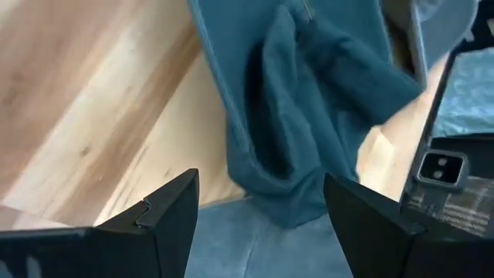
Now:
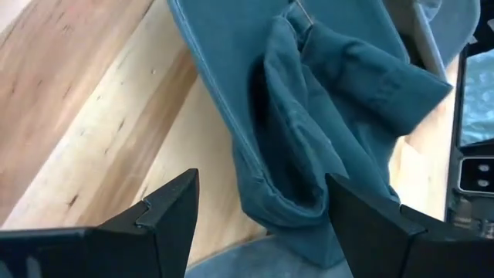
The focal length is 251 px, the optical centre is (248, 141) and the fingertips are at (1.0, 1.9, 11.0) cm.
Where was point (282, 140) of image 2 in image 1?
[269, 122]
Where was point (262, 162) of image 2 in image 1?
[249, 138]
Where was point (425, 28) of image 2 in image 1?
[416, 29]
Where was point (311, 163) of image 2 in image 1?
[289, 147]
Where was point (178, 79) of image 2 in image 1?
[181, 54]
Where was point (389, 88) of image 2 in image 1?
[369, 84]
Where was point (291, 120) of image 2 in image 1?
[279, 108]
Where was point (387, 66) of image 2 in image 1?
[371, 64]
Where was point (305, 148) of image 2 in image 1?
[286, 134]
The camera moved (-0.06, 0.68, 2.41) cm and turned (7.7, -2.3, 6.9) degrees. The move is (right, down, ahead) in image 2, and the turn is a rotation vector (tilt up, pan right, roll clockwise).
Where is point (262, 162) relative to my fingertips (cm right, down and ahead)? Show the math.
In image 1: (249, 138)
Lens distortion: small
Corrected for the turn = (249, 138) rotated by (-7.7, 2.3, -6.9) degrees = (261, 171)
Shift in y = 171 − 162 = 9 px, too small to triangulate
Depth ≈ 11.0 cm
Right of the camera = (x − centre x) × depth ÷ focal length = (262 − 248) × 11.0 ÷ 251 = 0.6 cm
Down from the camera = (y − centre y) × depth ÷ focal length = (162 − 141) × 11.0 ÷ 251 = 0.9 cm
Offset = (right, down, depth) − fingertips = (0.6, 0.9, 11.0) − (1.0, 1.9, 11.0) = (-0.4, -1.0, 0.0) cm
If I closed now, would that point be between the fingertips? yes
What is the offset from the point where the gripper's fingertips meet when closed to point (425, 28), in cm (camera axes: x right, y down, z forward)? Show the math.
In image 1: (416, 29)
Lens distortion: small
Corrected for the turn = (416, 29) rotated by (-7.7, 2.3, -6.9) degrees = (409, 46)
Shift in y = 46 − 28 = 18 px
Pixels from centre = 46 − 141 = -95 px
Depth = (focal length × move down − pixels from centre × move ahead) ÷ shift = (251 × 0.68 − (-95) × 2.41) ÷ 18 = (170.68 − (-228.95)) ÷ 18 = 399.63 ÷ 18 = 22.2 cm
Right of the camera ≈ 15.9 cm
Down from the camera ≈ -10.1 cm
Offset = (right, down, depth) − fingertips = (15.9, -10.1, 22.2) − (1.0, 1.9, 11.0) = (14.9, -12.0, 11.2) cm
If I closed now, would that point be between the fingertips? no
